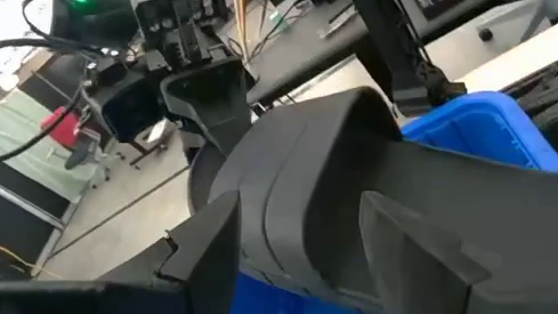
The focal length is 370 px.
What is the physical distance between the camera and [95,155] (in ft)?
16.726

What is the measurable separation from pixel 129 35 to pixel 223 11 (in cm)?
9.8

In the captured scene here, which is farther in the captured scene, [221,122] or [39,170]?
[39,170]

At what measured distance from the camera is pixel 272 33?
1188 millimetres

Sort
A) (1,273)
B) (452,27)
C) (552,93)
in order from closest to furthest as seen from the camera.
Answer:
(552,93), (452,27), (1,273)

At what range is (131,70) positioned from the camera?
264 millimetres

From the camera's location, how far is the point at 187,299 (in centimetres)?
5.9

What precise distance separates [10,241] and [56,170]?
1046mm

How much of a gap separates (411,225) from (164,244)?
0.052 meters

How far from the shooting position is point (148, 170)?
409.4 centimetres

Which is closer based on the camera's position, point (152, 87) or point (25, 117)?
point (152, 87)

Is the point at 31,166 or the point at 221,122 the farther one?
the point at 31,166

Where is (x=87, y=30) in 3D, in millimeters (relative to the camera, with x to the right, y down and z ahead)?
(-148, -98, 275)

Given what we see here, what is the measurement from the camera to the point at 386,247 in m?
0.089

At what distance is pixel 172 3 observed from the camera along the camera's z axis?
224 millimetres

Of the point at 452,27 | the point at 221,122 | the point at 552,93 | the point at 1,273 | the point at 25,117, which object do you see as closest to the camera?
the point at 221,122

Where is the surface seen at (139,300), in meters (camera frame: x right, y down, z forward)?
(-0.016, 0.016, 0.042)

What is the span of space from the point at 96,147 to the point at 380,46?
522.5 centimetres

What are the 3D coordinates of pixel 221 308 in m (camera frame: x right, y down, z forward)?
(-0.013, 0.034, 0.083)

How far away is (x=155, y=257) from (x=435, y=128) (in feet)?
1.513

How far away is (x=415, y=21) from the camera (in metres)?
0.837

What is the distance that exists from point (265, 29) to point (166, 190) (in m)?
2.599

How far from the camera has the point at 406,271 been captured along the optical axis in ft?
0.260
